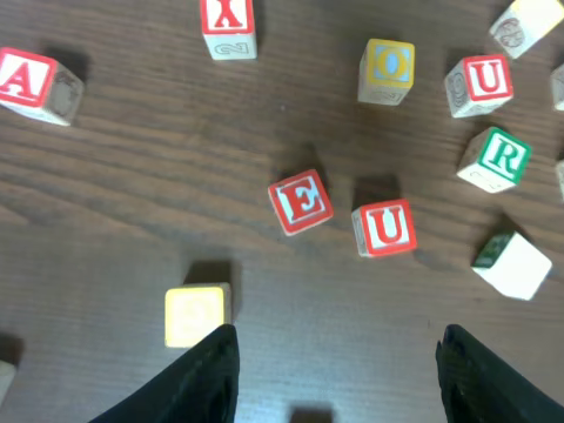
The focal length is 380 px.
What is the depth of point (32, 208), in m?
0.23
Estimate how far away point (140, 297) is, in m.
0.23
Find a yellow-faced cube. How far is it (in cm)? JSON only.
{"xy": [199, 303], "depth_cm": 20.7}
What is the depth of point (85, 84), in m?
0.24
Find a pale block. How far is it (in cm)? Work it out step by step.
Location: (512, 264)
Edges: (494, 288), (532, 244)
Size in the image = √((532 − 494)² + (288 − 244)²) = 58 px
Real size ≈ 3.5 cm
Distance from the camera = focal length × real size / size in the image = 380 × 3.5 / 58 = 22.9 cm
